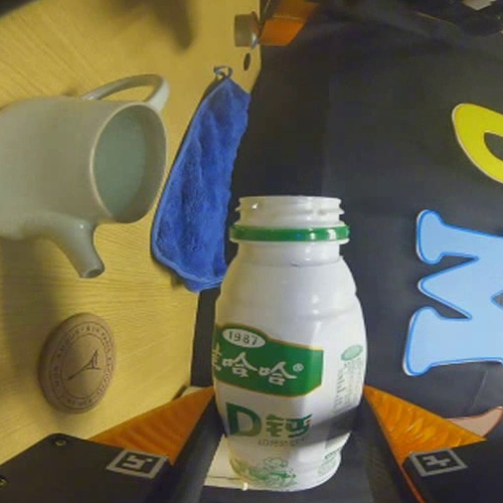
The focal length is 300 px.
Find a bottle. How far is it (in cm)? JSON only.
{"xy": [288, 348], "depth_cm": 9.2}
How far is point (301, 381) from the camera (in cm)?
9.5
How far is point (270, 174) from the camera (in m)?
0.488
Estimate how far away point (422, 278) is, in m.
0.487
